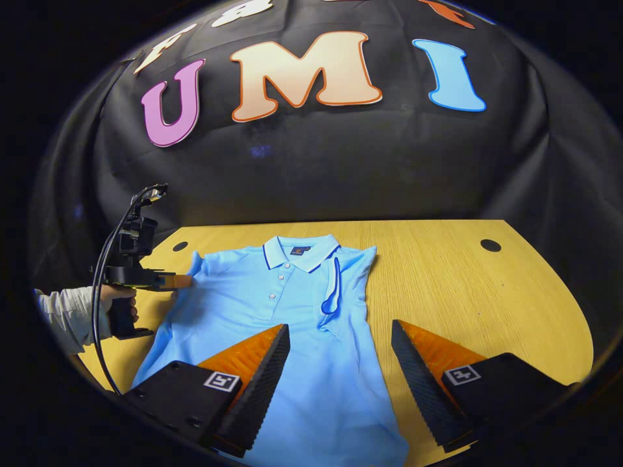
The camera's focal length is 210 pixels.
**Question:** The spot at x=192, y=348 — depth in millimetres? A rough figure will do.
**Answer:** 234 mm

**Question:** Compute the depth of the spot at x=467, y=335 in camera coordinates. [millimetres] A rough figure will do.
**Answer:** 191 mm

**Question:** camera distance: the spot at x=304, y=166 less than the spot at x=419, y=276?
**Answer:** no

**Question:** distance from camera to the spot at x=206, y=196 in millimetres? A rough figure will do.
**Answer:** 558 mm

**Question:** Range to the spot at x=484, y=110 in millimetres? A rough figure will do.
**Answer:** 290 mm

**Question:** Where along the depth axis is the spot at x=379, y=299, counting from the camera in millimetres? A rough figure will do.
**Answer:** 294 mm

